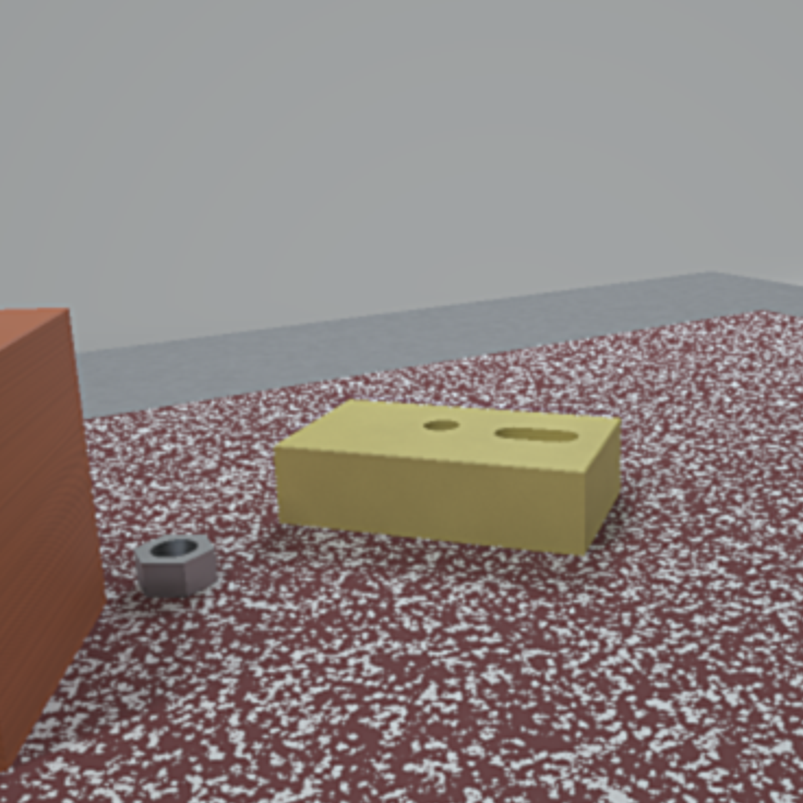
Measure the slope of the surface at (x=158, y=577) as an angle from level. about 90°
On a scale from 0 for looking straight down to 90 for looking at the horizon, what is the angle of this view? about 75°
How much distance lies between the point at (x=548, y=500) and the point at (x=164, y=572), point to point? about 106 millimeters
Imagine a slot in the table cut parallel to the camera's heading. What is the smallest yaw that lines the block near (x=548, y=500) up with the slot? about 67°
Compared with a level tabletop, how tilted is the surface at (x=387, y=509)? about 90°
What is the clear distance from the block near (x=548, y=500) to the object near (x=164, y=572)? about 35 millimeters
